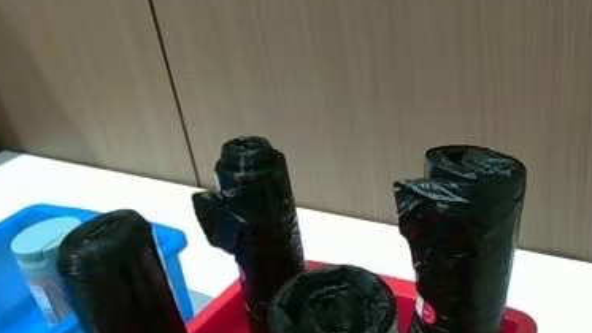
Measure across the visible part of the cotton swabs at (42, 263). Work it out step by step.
Physical span ≈ 6.4 cm
Edge pixels: (38, 307), (48, 219)
Apparent span = √((48 - 38)² + (307 - 219)²) = 89 px
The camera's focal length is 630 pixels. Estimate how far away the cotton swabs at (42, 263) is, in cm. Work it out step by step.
Distance = focal length · physical span / apparent span = 630 · 6.4 / 89 = 45.3 cm
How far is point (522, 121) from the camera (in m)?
0.451
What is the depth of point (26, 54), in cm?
75.2
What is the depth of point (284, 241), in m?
0.340
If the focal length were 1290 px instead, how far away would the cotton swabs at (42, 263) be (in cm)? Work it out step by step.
Distance = focal length · physical span / apparent span = 1290 · 6.4 / 89 = 92.8 cm
